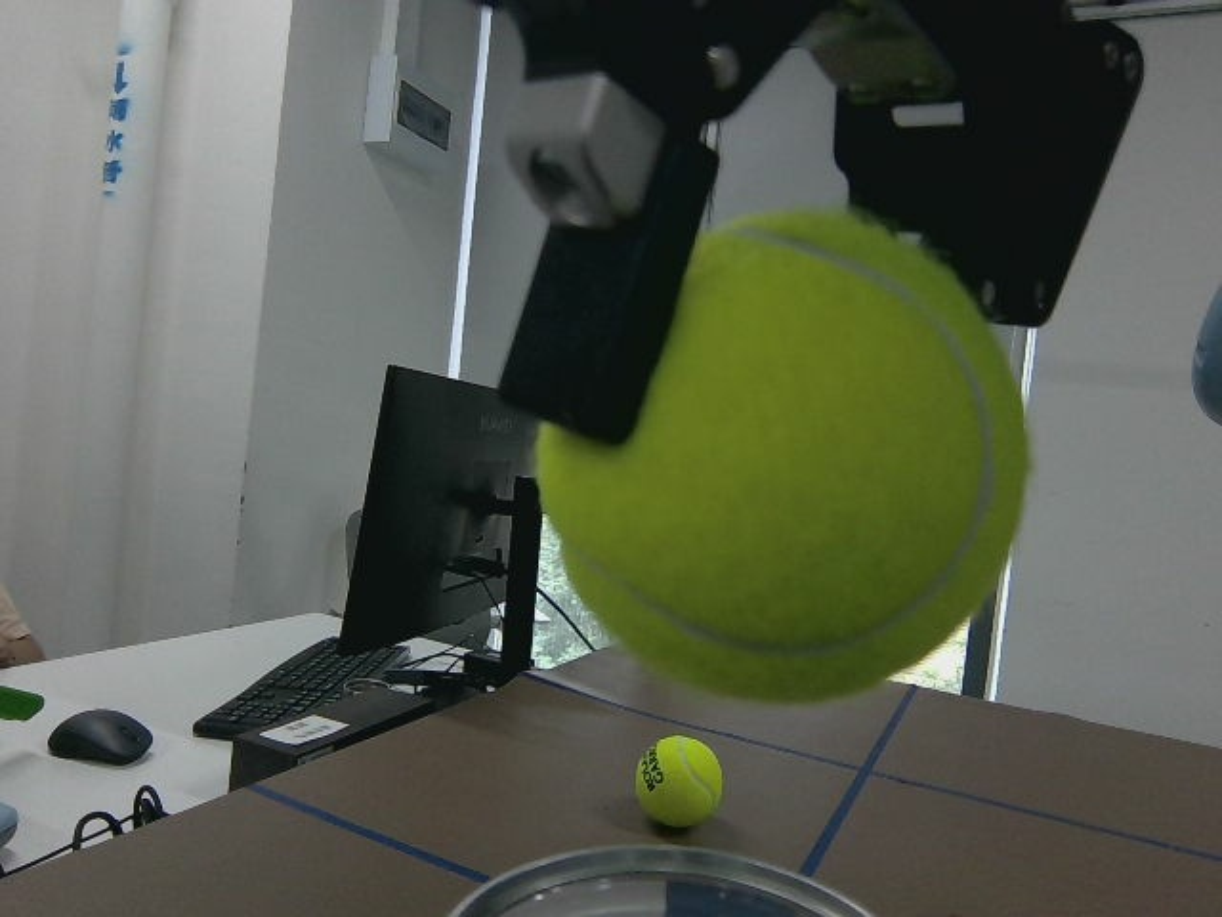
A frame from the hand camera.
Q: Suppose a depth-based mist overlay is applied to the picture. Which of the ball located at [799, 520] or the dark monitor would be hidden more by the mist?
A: The dark monitor.
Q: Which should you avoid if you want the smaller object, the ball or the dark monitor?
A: The dark monitor.
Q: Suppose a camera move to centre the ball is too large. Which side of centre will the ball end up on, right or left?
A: Left.
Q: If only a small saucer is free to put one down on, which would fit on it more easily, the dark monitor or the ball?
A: The ball.
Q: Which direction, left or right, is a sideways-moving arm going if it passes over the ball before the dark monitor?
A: Left.
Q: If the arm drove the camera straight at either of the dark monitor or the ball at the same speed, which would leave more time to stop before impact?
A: The dark monitor.
